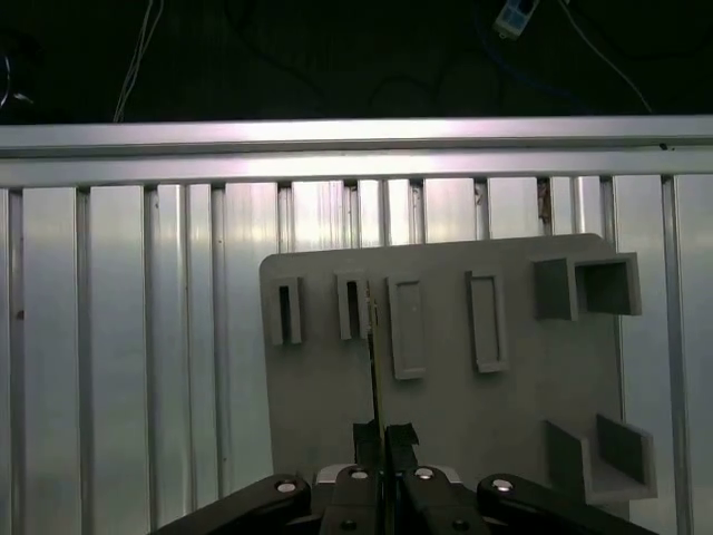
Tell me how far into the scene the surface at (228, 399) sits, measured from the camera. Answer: Its depth is about 26.1 centimeters.
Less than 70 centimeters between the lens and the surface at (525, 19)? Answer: no
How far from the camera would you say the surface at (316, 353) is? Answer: The camera is 25.5 centimeters from the surface at (316, 353).
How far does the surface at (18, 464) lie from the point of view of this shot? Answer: Roughly 25.4 centimeters.
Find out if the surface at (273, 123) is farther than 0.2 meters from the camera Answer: yes
